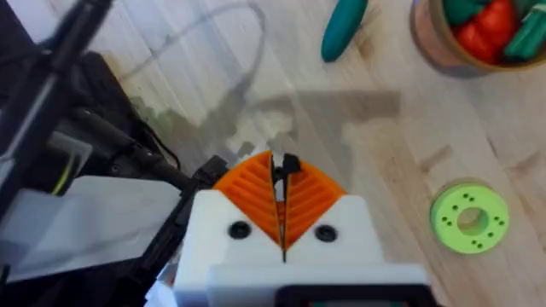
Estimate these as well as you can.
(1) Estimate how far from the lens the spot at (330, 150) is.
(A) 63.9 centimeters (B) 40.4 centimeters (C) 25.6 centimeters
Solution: B
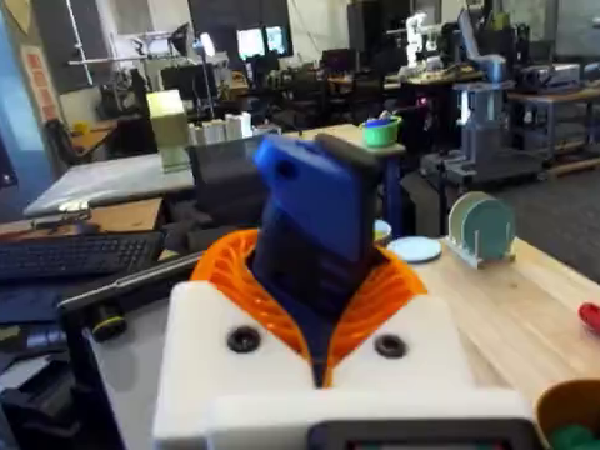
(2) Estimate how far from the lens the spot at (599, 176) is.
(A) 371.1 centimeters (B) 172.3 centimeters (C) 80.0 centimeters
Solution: A
